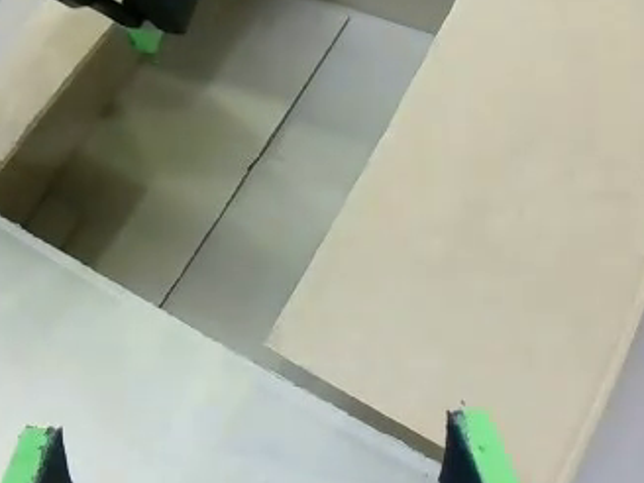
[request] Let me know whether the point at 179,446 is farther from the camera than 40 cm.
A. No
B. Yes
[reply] A. No
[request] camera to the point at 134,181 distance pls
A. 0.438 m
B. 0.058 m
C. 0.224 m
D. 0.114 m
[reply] A. 0.438 m
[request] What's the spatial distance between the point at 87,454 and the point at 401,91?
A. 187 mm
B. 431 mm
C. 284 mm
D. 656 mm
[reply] C. 284 mm
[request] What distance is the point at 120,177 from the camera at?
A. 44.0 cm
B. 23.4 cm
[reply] A. 44.0 cm
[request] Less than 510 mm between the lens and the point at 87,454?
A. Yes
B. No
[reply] A. Yes
